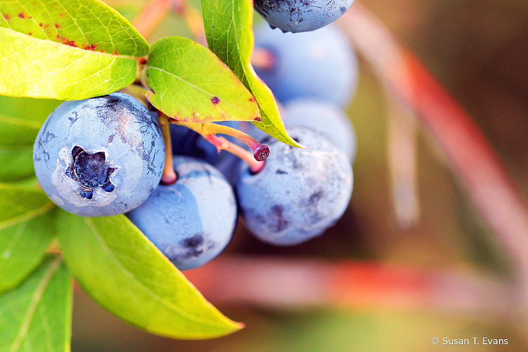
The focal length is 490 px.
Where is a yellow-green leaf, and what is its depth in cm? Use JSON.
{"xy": [196, 84], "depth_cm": 4.5}
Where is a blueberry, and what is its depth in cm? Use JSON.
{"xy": [100, 155], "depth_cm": 4.5}
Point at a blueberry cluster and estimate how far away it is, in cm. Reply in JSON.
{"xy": [202, 190], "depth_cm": 5.5}
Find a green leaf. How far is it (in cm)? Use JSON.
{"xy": [136, 279], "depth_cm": 5.6}
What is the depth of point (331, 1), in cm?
4.7
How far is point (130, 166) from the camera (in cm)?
4.6
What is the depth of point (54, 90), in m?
0.044
